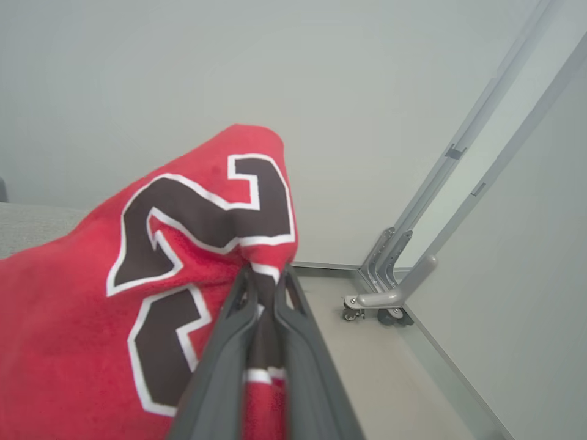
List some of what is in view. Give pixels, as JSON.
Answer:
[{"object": "garment", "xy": [54, 318]}]

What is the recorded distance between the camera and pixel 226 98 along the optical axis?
0.562 meters

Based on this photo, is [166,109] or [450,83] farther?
[450,83]

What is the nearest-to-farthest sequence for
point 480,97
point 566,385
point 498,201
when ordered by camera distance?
point 566,385 < point 498,201 < point 480,97

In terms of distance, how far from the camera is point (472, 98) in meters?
0.750

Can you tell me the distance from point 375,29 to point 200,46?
324 millimetres

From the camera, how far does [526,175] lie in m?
0.591

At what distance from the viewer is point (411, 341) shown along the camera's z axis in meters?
0.753

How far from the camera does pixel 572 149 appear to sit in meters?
0.535

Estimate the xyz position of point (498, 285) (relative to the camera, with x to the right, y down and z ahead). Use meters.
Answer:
(0.385, 0.124, 0.593)

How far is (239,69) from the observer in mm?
545

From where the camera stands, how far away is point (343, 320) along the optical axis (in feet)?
2.452

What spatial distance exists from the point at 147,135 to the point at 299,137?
1.002 feet

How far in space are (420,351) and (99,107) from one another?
0.854 m

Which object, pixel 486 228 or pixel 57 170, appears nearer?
pixel 57 170

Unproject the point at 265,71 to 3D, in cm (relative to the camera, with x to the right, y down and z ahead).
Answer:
(-5.4, -27.0, 56.1)

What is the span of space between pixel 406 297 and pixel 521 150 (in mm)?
392

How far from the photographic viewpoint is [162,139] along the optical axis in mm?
560
